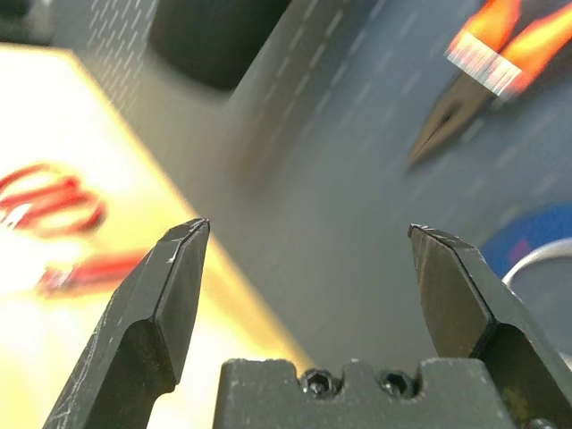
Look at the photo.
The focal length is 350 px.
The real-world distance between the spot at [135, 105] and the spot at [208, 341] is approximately 298 millimetres.
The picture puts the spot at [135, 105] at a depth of 435 millimetres.
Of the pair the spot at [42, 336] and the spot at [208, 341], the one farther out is the spot at [208, 341].
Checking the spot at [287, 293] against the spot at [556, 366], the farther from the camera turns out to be the spot at [287, 293].
